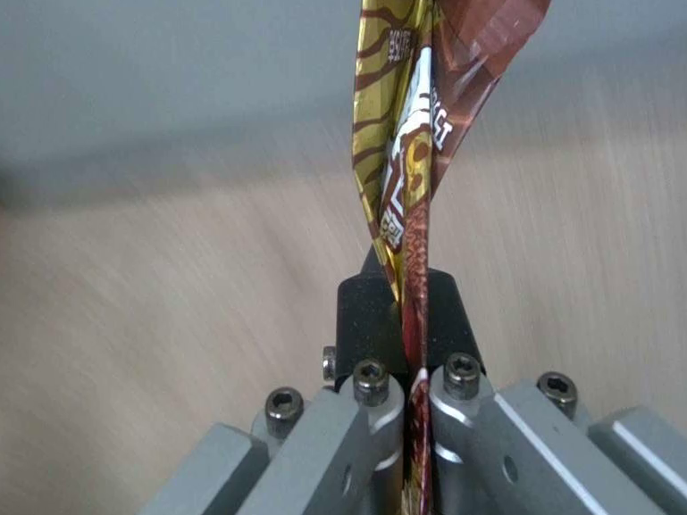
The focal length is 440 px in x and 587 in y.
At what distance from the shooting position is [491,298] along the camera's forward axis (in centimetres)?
37.4

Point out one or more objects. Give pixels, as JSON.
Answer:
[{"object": "gold-brown wrapper", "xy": [420, 132]}]

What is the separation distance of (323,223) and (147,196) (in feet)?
0.66

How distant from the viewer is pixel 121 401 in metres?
0.38

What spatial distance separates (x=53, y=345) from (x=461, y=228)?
0.39 meters

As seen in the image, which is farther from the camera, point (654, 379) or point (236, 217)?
point (236, 217)

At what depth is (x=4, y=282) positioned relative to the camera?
0.45 meters

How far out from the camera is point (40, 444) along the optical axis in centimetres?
36.9

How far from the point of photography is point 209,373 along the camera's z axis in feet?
1.24

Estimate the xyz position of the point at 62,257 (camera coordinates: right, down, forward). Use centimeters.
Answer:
(-29.3, 0.0, 45.7)

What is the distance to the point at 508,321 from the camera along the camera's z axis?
0.36 metres

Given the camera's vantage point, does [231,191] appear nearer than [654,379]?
No

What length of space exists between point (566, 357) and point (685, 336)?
3.68 inches

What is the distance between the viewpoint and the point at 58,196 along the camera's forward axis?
49.3 centimetres

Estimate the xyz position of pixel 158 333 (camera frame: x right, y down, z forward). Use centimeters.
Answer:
(-16.9, 5.2, 40.2)

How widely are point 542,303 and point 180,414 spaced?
313 millimetres

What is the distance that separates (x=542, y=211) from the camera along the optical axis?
1.328 feet
